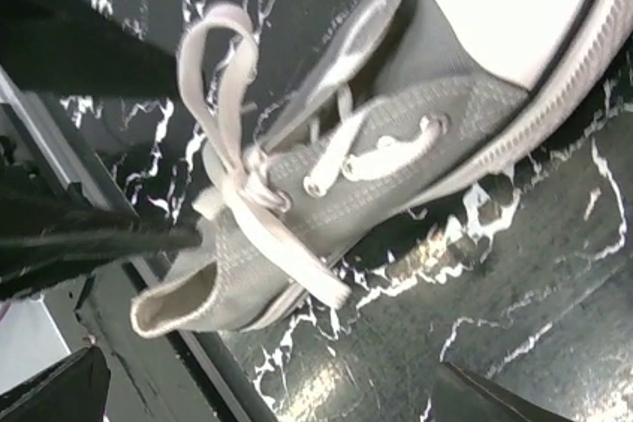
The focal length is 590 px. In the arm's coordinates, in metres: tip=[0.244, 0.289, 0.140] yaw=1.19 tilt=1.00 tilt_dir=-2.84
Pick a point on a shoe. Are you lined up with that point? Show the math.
Shoe: pixel (479, 35)
Where the gripper would land, going straight down: (488, 307)
Gap right in the picture ≈ 0.015 m
Gap up in the picture ≈ 0.094 m
Picture right, in the arm's axes = (cos(yaw), sin(yaw)) = (cos(1.19), sin(1.19)) = (0.372, 0.928)
Picture up, in the arm's axes = (-sin(yaw), cos(yaw)) = (-0.928, 0.372)
Move = gap right × picture right + gap up × picture up = 0.015 × (0.372, 0.928) + 0.094 × (-0.928, 0.372) = (-0.082, 0.049) m
New position = tip + move = (0.244, 0.289) + (-0.082, 0.049) = (0.162, 0.338) m
Distance to move = √((-0.082)² + 0.049²) = 0.096 m
Lined up (within 0.02 m)? 0.096 ≥ 0.02, so no
